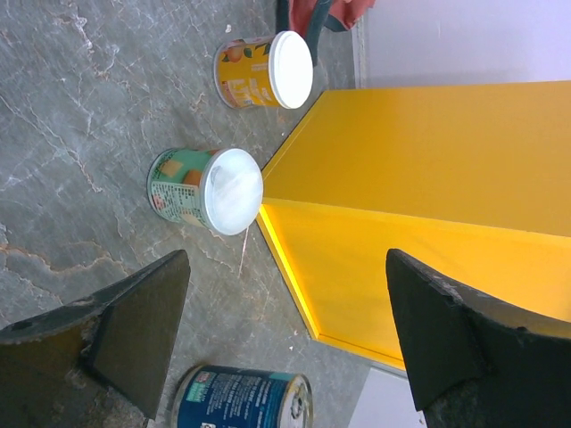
Does the blue tin at (217, 397) lie closer than 0.5 metres to the tips of the claw? (Y/N) Y
